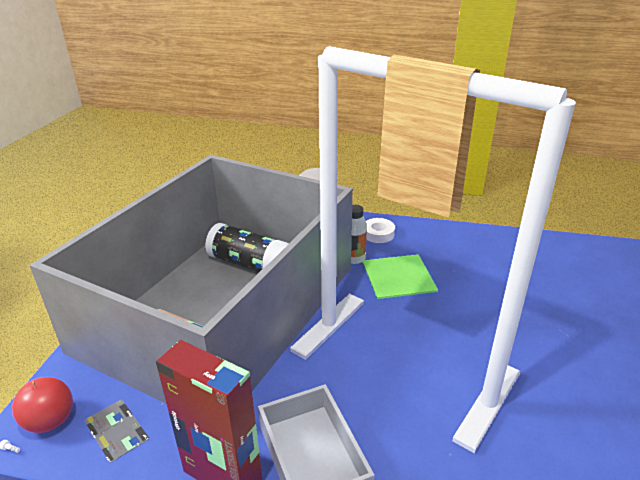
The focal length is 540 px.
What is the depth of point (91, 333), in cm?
75.2
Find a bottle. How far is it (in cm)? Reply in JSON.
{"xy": [242, 247], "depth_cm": 96.6}
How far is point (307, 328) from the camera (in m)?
0.874
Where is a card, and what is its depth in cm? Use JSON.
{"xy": [116, 430], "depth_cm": 71.5}
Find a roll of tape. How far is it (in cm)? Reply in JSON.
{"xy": [382, 234], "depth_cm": 106.8}
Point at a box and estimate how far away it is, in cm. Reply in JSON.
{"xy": [210, 414], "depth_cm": 55.2}
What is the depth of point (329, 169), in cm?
70.6
